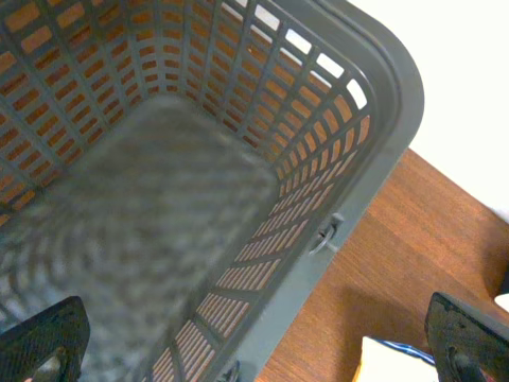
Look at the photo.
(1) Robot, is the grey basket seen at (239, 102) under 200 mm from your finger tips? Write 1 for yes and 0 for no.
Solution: 0
